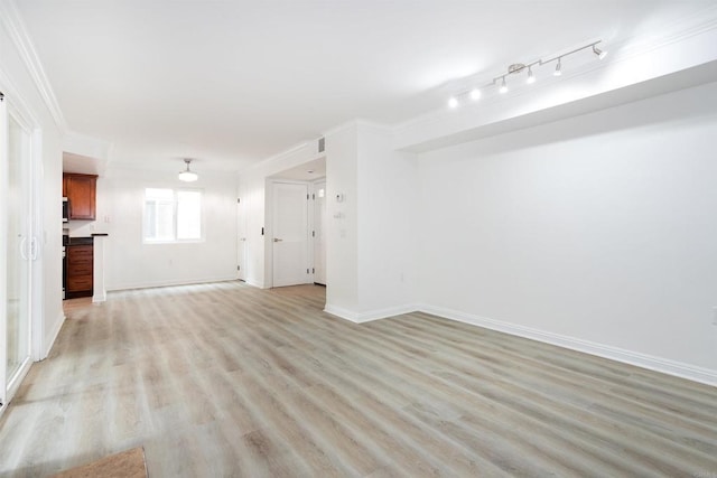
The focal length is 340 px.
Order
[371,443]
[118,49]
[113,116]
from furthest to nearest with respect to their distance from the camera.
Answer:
1. [113,116]
2. [118,49]
3. [371,443]

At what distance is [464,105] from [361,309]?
9.00 feet

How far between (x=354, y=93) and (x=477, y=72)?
1.20 meters

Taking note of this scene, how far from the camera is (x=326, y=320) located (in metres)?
4.59

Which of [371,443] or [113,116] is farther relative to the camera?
[113,116]

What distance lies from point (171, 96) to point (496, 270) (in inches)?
161

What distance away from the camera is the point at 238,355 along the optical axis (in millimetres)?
3350

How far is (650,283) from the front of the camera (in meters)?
2.98

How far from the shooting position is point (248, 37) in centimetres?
252

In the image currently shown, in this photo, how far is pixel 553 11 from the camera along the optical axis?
2281 millimetres

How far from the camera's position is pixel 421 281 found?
508cm

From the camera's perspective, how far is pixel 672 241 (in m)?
2.87

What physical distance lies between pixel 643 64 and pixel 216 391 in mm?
4071

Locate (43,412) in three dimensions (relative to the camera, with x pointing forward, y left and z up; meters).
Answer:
(2.30, 2.11, -1.16)

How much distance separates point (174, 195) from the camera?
7.59 m

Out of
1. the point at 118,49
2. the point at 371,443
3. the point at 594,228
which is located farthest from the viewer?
the point at 594,228

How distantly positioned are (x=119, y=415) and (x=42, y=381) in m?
1.10

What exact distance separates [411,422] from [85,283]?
21.7 feet

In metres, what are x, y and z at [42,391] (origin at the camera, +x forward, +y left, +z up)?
(2.61, 2.39, -1.15)

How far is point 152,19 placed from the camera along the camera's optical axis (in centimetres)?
230

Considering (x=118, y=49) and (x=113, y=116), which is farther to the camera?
(x=113, y=116)

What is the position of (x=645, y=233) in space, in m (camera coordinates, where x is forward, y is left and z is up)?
(3.00, -2.50, 0.05)

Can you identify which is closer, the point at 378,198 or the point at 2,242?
the point at 2,242
